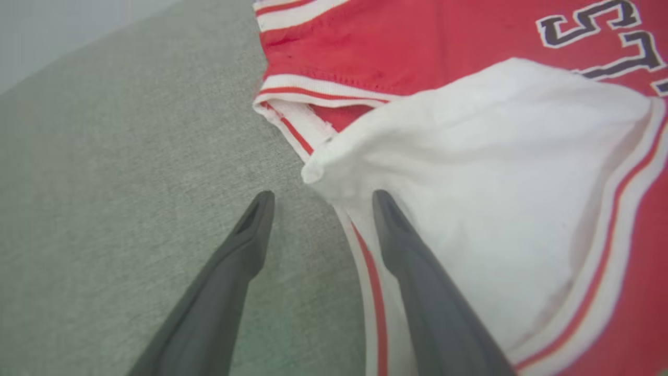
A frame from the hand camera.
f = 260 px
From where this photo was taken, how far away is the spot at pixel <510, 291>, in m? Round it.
0.10 metres
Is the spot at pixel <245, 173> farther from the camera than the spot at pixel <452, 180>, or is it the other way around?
the spot at pixel <245, 173>
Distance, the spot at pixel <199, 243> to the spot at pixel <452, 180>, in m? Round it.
0.12 metres
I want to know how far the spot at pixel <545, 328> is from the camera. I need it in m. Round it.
0.09 metres
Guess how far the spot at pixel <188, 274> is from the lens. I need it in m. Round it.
0.12 metres
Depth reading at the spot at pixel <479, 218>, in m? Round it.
0.11 metres
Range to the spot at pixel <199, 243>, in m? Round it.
0.13 metres
